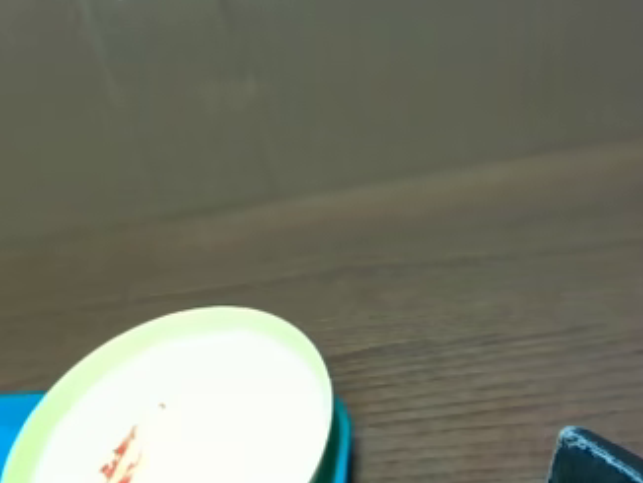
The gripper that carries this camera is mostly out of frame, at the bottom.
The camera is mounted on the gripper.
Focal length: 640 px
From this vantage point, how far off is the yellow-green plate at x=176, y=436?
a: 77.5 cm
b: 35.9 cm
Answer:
b
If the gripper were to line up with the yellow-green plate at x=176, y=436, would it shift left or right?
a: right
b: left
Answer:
b
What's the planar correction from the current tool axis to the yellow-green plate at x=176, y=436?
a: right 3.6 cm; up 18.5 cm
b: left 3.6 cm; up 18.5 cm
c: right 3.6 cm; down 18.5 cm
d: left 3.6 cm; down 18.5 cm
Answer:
d
